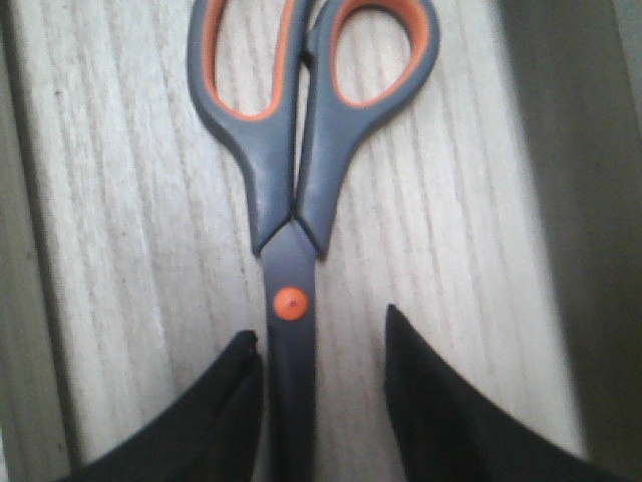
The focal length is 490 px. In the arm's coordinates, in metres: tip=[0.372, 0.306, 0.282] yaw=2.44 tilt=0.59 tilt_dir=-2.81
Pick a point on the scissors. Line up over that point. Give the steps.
Scissors: pixel (291, 201)
Going straight down, the gripper lands at: (293, 352)
Offset right in the image: about 0.000 m
Offset up in the image: about 0.045 m
Image right, in the arm's axes = (cos(yaw), sin(yaw)) = (cos(2.44), sin(2.44)) = (-0.764, 0.645)
Image up, in the arm's axes = (-sin(yaw), cos(yaw)) = (-0.645, -0.764)
Move = offset right * image right + offset up * image up = 0.000 * (-0.764, 0.645) + 0.045 * (-0.645, -0.764) = (-0.029, -0.034) m
Goal = tip + move = (0.372, 0.306) + (-0.029, -0.034) = (0.343, 0.272) m
Distance to move = sqrt((-0.029)^2 + (-0.034)^2) = 0.045 m
Lined up already (within 0.02 m)? 0.045 >= 0.02, so no
